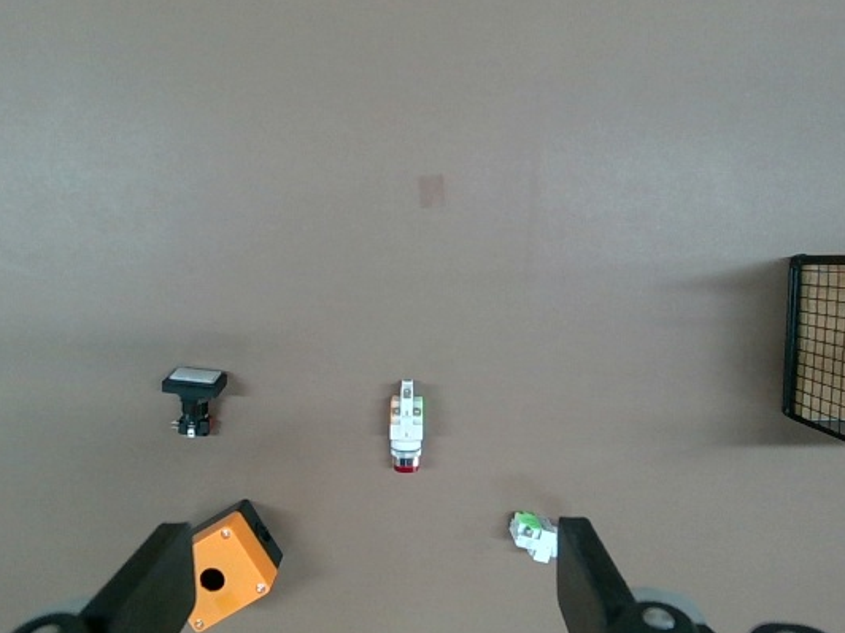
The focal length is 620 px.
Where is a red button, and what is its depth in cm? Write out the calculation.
Location: (408, 425)
Edge pixels: (405, 379), (405, 471)
Size in pixels = 471 − 379 = 92 px
Actual size ≈ 8.4 cm
Depth = focal length × actual size ÷ size in pixels = 620 × 8.4 ÷ 92 = 56.6 cm
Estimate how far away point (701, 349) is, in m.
0.59
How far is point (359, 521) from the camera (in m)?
0.60
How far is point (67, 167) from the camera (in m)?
0.57
